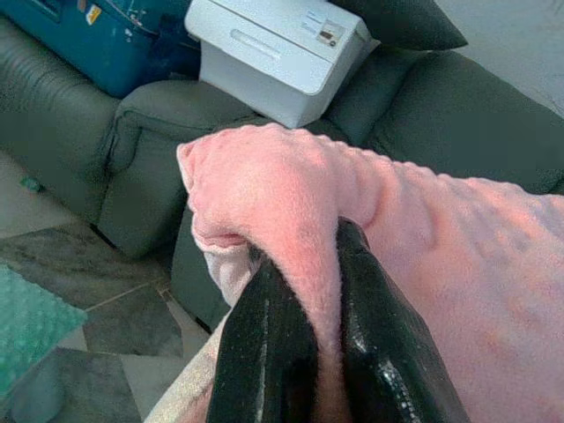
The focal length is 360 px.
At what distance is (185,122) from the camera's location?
2.400 ft

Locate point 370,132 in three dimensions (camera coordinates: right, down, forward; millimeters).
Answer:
(253, -233, 1078)

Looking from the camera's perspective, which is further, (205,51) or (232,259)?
(205,51)

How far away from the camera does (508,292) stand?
0.359ft

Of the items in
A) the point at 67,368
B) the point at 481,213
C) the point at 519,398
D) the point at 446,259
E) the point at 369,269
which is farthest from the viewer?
the point at 67,368

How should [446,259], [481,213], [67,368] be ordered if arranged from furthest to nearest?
[67,368], [481,213], [446,259]

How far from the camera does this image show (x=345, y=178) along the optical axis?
109 millimetres

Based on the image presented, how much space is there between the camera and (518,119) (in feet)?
3.171

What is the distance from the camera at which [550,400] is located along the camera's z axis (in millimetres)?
88

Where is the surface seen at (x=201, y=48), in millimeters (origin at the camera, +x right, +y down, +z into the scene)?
(-193, -368, 817)

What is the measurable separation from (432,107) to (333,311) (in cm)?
106.6

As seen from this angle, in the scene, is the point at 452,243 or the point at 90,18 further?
the point at 90,18

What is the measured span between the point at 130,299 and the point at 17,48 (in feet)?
2.155

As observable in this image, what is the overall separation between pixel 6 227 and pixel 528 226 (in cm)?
107.7

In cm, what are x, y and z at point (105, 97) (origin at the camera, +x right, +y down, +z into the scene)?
(-40.4, -25.3, 80.1)

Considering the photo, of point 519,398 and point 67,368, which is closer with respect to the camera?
point 519,398

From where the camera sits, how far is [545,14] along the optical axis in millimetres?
1033

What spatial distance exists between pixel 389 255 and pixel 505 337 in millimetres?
37

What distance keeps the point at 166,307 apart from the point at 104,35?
0.650m

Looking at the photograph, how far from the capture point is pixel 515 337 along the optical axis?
98 millimetres

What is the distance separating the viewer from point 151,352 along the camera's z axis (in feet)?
2.747

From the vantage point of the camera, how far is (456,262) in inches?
4.41

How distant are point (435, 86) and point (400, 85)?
101 mm
